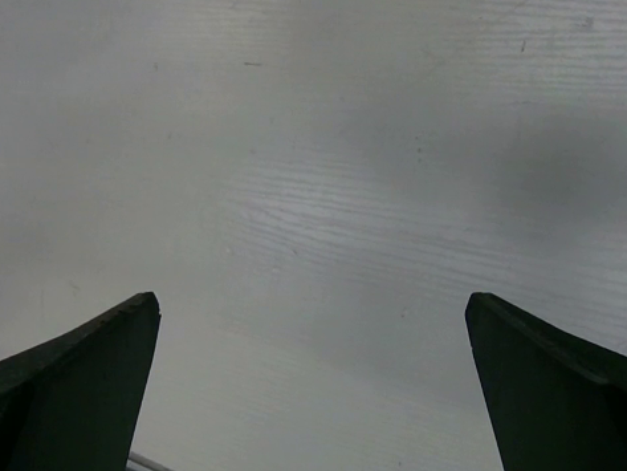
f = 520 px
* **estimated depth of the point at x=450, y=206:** 9.3 inches
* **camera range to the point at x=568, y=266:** 8.7 inches
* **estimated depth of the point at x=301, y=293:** 11.1 inches
